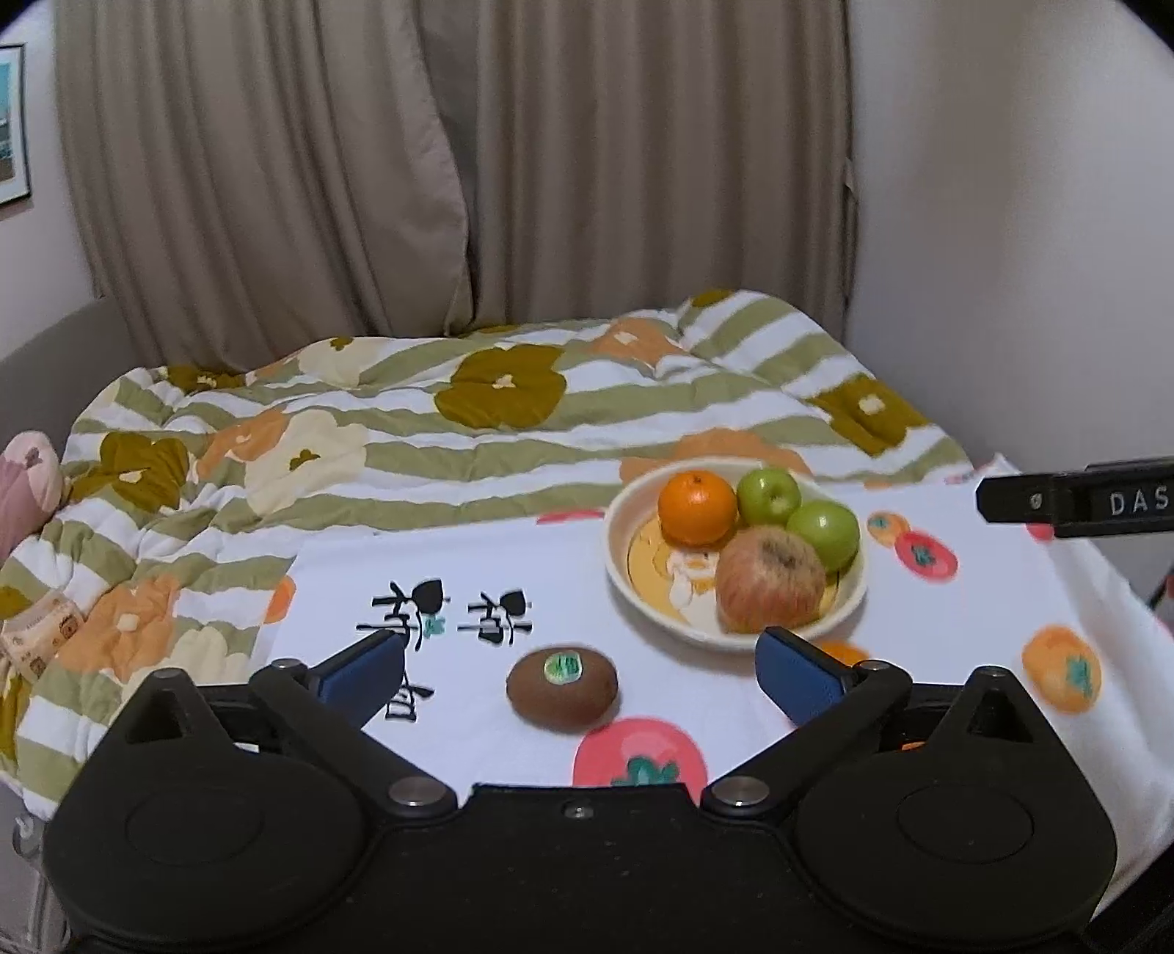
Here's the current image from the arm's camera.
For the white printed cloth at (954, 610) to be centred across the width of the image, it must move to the left.
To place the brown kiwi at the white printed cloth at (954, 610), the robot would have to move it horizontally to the right in the image.
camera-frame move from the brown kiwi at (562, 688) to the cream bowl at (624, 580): 4.1 cm to the right, 5.2 cm up and 7.8 cm forward
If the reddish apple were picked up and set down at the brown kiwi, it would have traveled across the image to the left.
